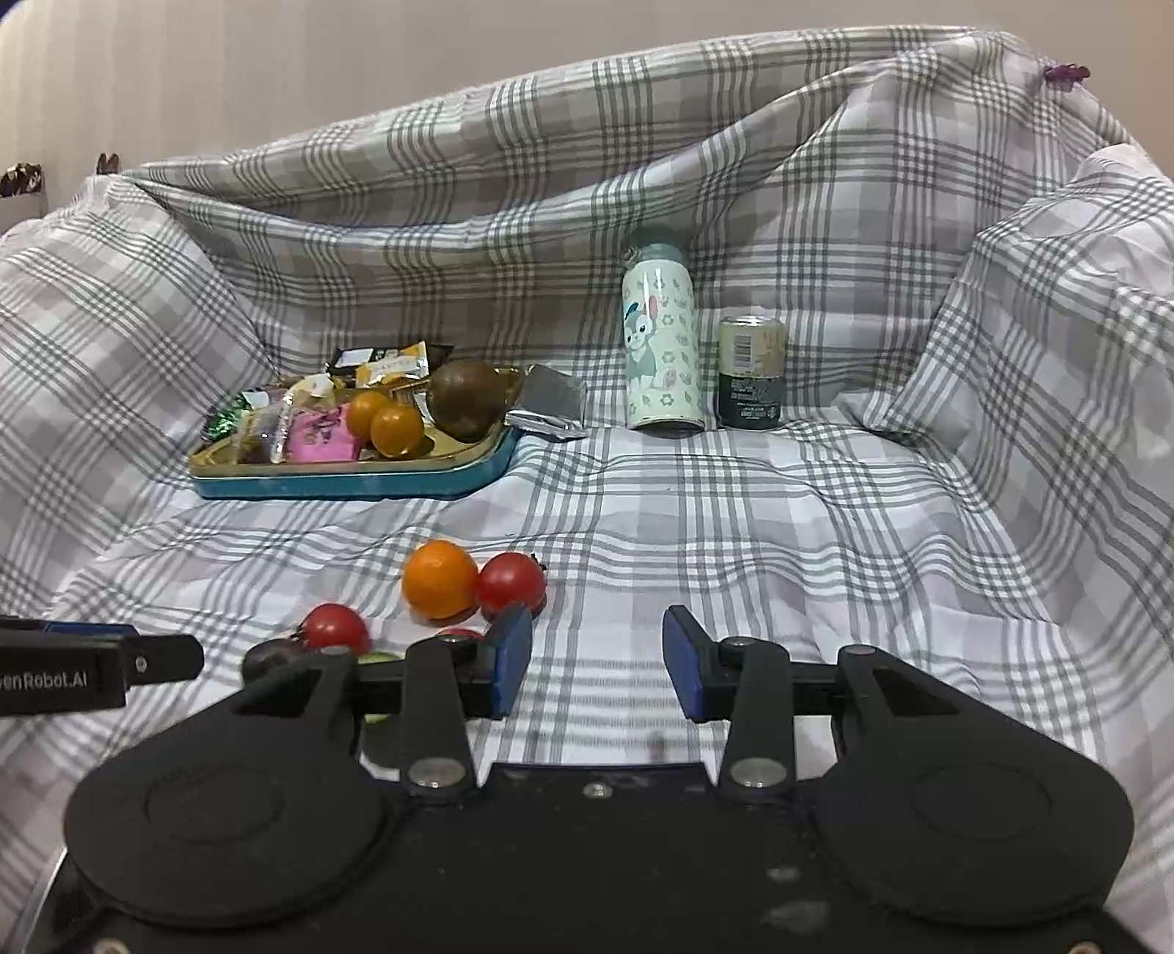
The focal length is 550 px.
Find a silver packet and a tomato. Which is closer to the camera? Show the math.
Silver packet: pixel (548, 409), depth ≈ 44.9 cm
Tomato: pixel (511, 577), depth ≈ 26.8 cm
Compare the depths: 26.8 < 44.9
Closer: tomato
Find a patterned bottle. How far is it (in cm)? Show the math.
Position in the image: (658, 286)
Edges: (623, 335), (697, 332)
Apparent size = √((697 − 623)² + (335 − 332)²) = 74 px
Actual size ≈ 6.4 cm
Distance = focal length × actual size ÷ apparent size = 550 × 6.4 ÷ 74 = 47.6 cm
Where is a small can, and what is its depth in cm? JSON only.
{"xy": [752, 346], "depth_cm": 43.3}
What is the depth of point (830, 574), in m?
0.28
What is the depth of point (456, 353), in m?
0.55
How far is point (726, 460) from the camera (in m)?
0.40
